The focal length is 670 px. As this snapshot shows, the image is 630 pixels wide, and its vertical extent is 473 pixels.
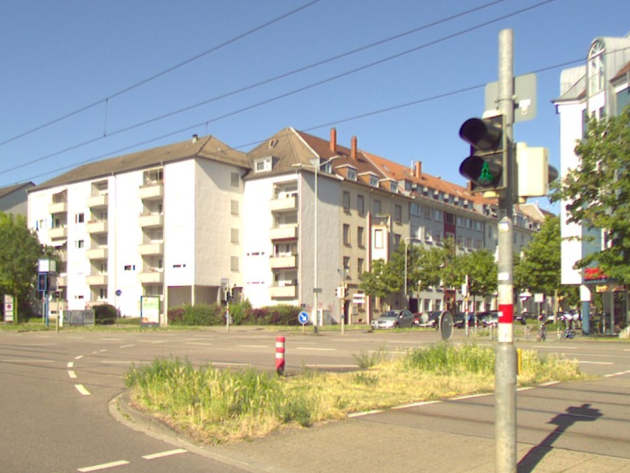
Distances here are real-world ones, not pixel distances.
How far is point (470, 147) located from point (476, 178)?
0.76ft

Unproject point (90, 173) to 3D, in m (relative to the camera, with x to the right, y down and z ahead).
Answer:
(-25.09, -6.92, 72.78)

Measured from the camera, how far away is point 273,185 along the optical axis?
208ft

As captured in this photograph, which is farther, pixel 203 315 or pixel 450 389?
pixel 203 315

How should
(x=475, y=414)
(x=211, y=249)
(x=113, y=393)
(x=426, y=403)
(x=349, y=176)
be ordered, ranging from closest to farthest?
(x=475, y=414) < (x=426, y=403) < (x=113, y=393) < (x=211, y=249) < (x=349, y=176)

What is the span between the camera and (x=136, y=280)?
6306 cm

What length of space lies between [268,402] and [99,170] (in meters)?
70.4

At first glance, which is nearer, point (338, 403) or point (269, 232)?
point (338, 403)

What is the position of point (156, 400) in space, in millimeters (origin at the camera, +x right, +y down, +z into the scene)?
(-2160, 2165, 8748)

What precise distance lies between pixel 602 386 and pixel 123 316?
56762mm

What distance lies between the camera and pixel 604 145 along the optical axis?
3096 centimetres

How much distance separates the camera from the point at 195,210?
59.6 metres

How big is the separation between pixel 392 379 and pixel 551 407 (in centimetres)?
406

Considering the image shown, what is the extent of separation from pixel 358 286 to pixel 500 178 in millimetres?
64323

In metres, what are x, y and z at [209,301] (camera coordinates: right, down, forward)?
(-10.56, 6.27, 65.60)

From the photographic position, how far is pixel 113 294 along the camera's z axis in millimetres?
55987

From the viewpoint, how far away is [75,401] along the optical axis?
9.64 metres

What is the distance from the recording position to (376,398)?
10.1 metres

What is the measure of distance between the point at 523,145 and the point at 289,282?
57.6m

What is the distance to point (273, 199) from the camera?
6355 cm

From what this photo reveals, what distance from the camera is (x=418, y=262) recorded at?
2659 inches

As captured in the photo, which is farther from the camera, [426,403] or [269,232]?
[269,232]

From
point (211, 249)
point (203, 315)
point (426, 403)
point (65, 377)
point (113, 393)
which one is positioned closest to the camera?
point (426, 403)
